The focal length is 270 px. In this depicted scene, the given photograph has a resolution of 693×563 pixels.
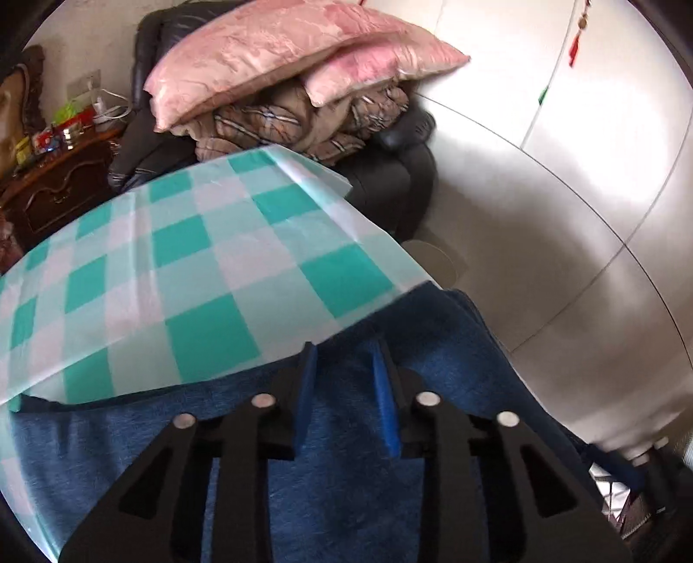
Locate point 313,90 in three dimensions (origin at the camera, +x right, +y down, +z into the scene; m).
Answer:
(-0.070, -0.429, 0.473)

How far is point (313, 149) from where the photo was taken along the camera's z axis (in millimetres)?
545

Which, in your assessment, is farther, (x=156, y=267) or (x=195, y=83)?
(x=195, y=83)

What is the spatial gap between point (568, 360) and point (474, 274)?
465 millimetres

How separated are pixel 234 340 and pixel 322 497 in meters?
0.114

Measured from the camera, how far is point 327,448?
0.090 meters

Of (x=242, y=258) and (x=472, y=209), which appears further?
(x=472, y=209)

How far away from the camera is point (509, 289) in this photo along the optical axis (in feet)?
2.498

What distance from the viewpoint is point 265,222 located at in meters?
0.235

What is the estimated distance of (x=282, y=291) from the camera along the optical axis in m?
0.191

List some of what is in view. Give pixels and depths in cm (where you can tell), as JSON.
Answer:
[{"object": "striped brown blanket", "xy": [303, 126], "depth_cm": 50.5}, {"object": "dark chair", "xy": [390, 173], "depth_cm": 66.4}, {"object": "pants", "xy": [329, 433], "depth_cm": 9.4}, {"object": "desk", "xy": [182, 260], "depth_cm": 19.4}, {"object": "dark wooden cabinet", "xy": [56, 191]}]

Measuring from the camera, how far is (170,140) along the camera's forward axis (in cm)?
37.2

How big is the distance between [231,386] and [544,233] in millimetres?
808

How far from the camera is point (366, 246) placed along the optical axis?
0.762 ft

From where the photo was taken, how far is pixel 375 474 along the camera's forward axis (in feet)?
0.284

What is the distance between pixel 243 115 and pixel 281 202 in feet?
1.104

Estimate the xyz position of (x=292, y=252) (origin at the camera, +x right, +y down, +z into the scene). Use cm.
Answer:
(-4.4, -2.8, 21.6)

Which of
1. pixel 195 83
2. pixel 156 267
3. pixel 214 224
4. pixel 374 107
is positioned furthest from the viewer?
pixel 374 107
